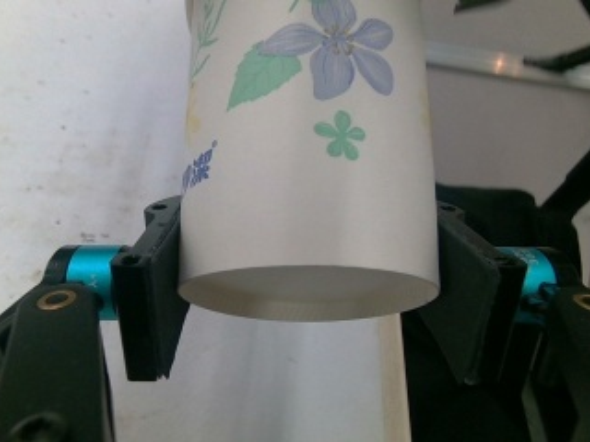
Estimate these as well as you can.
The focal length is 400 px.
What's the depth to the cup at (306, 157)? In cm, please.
Roughly 6.1cm
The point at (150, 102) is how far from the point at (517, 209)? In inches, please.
Roughly 13.4in
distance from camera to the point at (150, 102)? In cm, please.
Roughly 26.6cm
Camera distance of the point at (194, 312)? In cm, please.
Roughly 20.7cm
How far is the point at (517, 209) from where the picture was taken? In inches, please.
Roughly 15.4in
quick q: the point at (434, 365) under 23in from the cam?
Yes
